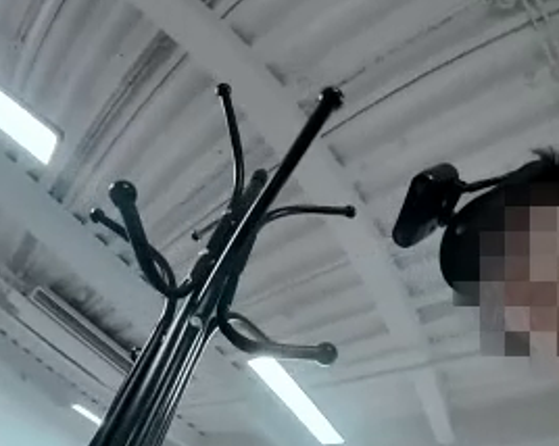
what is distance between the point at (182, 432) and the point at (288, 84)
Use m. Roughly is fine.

4.4 m

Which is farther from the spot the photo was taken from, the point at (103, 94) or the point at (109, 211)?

the point at (109, 211)

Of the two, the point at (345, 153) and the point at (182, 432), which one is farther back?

the point at (182, 432)

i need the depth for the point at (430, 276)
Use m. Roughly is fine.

2.1 m

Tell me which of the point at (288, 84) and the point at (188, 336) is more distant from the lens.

the point at (288, 84)

